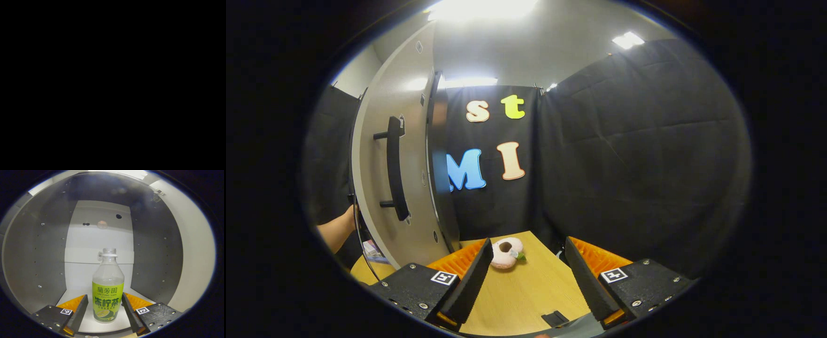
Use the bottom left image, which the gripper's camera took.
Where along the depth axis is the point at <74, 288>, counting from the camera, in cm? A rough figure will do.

29

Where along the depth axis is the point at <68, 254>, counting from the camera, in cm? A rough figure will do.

29

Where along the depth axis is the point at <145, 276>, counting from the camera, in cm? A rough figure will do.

29

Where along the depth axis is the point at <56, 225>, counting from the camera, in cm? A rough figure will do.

18

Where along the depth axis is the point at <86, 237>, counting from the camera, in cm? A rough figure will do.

33

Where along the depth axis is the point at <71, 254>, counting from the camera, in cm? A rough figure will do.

30

